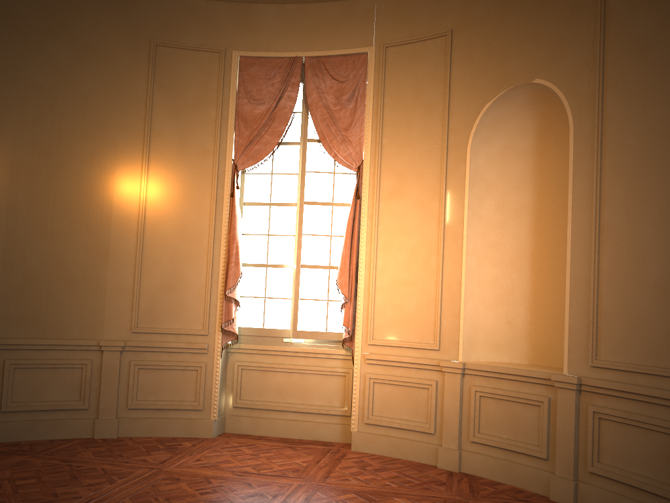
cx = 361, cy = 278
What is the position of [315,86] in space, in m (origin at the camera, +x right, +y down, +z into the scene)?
(-0.45, -1.86, 5.64)

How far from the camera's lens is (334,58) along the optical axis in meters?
5.64

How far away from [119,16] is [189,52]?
0.70 m

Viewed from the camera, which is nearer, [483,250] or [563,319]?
[563,319]

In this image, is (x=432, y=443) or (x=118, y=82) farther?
(x=118, y=82)

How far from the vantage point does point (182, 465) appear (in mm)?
4548

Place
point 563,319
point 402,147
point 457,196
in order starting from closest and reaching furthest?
point 563,319
point 457,196
point 402,147

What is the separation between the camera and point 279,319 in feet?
18.9

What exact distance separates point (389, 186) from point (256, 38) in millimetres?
2043

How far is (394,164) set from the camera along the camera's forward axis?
17.5ft

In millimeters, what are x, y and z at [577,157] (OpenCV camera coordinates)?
(1564, -875, 4208)

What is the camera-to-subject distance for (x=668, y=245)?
3.54 metres

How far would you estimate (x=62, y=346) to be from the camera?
5.23 metres

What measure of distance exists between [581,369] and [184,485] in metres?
2.89

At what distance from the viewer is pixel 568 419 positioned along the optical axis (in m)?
4.06

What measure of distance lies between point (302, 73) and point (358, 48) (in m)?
0.60

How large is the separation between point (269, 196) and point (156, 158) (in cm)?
112

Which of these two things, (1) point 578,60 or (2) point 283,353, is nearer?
(1) point 578,60

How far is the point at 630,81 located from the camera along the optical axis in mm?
3880

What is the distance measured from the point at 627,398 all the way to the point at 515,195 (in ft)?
6.62

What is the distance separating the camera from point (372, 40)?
217 inches

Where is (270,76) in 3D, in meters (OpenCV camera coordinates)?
(-0.90, -1.98, 5.70)

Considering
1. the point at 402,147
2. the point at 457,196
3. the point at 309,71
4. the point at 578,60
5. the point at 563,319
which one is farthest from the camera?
the point at 309,71
